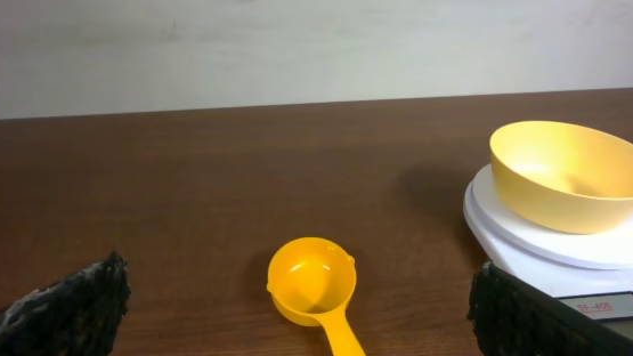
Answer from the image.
1. Which object is more distant from the gripper's fingertips, the bowl seen at column 576, row 178 or the scale seen at column 602, row 270?
bowl
2. To reach the yellow scoop seen at column 310, row 286, which way would the scale seen at column 602, row 270 need to slide across the image, right or left?
left
3. To get to the bowl seen at column 576, row 178, what vertical direction in the photo does the yellow scoop seen at column 310, row 286 need to move in?
up
4. Would a 30 cm advance along the gripper axis move the fingertips beyond the level of the yellow scoop seen at column 310, row 286?
Yep.
